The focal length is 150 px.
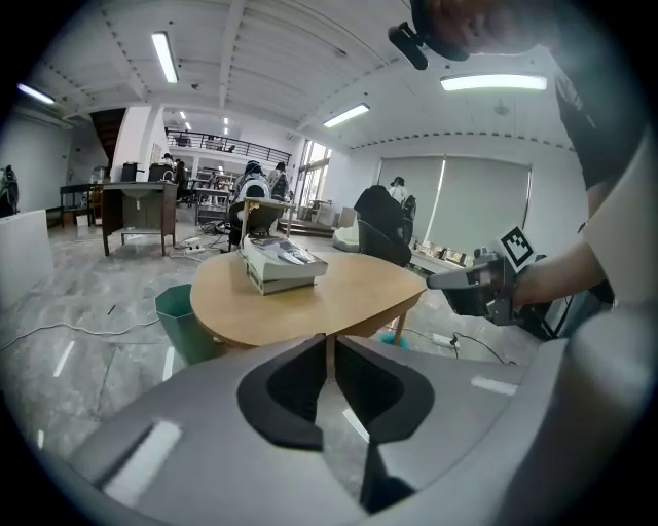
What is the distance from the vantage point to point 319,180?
598.2 cm

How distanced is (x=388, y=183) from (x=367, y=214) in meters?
3.115

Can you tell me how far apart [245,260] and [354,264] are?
19.81 inches

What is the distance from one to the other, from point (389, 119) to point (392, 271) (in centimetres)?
348.9

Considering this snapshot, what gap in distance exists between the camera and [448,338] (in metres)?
0.950

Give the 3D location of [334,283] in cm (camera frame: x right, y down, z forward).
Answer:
(2.1, 7.6, 49.6)

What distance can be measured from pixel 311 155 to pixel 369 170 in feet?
12.815

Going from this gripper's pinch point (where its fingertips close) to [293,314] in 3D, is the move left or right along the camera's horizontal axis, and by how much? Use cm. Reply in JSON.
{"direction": "left", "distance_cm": 7.9}

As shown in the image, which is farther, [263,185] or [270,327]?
[263,185]

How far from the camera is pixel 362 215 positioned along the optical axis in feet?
4.581

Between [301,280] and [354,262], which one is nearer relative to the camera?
[301,280]

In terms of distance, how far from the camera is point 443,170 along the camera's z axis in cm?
259.2

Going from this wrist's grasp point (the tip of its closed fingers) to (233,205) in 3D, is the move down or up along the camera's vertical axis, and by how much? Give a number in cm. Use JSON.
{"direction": "up", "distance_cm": 56.7}

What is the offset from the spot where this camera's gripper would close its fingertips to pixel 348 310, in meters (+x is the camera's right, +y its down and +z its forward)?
(0.040, 0.070, 0.251)

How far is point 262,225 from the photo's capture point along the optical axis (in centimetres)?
150.8

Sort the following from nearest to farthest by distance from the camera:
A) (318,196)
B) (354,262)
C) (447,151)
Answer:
(354,262), (447,151), (318,196)

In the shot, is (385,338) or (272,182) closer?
(385,338)

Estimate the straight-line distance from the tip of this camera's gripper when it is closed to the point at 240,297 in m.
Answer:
0.288

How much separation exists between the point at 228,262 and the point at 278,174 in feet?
9.146

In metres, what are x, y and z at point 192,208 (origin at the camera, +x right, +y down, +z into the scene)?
(-3.389, -1.292, 3.056)

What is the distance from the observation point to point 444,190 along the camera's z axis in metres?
2.654

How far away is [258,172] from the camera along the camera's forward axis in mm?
1585

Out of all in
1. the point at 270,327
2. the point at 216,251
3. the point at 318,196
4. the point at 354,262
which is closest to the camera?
the point at 270,327

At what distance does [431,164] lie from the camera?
279.4 centimetres

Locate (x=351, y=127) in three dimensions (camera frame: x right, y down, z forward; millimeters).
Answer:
(564, -3243, 3121)

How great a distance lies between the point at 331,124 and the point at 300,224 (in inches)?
103.71

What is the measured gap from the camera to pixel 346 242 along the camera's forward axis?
3265 mm
